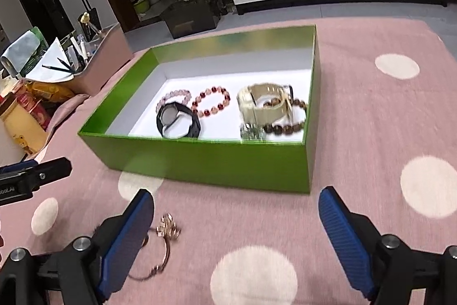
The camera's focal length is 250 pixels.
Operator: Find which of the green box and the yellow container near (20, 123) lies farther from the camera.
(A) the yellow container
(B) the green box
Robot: A
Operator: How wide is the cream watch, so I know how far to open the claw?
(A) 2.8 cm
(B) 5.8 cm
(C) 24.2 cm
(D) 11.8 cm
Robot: B
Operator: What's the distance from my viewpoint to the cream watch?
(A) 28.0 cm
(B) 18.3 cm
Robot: A
